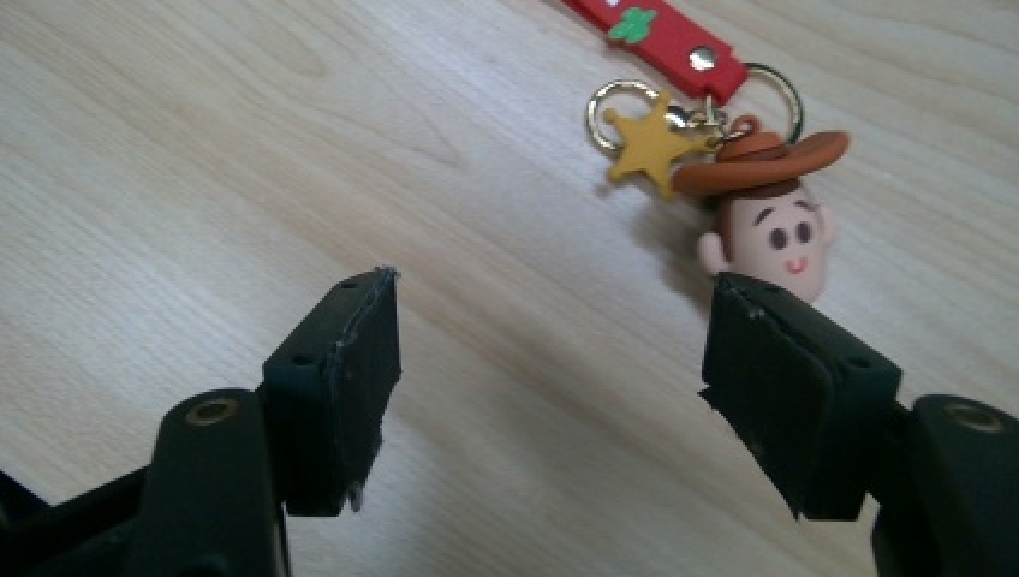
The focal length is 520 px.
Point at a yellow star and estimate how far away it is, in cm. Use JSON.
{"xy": [657, 145], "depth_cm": 14.4}
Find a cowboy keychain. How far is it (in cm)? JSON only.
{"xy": [765, 244], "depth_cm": 12.3}
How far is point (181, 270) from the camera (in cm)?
14.2
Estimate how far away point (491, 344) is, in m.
0.141
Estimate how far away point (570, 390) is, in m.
0.140
